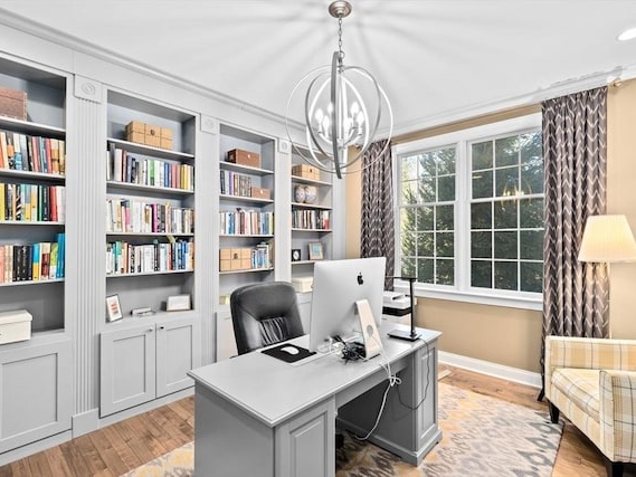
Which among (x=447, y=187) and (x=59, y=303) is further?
(x=447, y=187)

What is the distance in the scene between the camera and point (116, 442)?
229 cm

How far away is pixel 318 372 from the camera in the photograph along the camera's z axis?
157cm

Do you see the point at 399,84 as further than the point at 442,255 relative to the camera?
No

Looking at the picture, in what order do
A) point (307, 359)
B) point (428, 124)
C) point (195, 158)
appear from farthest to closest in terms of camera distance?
1. point (428, 124)
2. point (195, 158)
3. point (307, 359)

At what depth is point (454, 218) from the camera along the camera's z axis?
144 inches

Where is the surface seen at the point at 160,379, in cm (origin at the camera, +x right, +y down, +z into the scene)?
(-129, 116, 276)

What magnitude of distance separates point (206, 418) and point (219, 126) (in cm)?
266

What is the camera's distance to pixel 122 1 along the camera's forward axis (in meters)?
1.96

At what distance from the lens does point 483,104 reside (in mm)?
3254

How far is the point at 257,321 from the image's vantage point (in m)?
2.10

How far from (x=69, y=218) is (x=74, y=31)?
4.08 ft

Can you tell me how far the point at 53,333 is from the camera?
2.32 m

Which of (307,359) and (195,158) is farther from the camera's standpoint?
(195,158)

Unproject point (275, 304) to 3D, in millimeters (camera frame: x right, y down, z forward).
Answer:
(-279, 438, 2211)

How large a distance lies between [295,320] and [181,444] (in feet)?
3.69

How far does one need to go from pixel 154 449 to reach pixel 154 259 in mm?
1410

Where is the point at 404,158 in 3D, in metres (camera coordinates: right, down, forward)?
(1.09, -1.02, 4.15)

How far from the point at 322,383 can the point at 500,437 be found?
1638 millimetres

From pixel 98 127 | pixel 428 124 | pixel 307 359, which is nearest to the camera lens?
pixel 307 359

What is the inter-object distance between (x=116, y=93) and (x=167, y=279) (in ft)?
5.30

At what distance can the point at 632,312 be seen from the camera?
257 centimetres

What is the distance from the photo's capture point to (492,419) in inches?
97.0
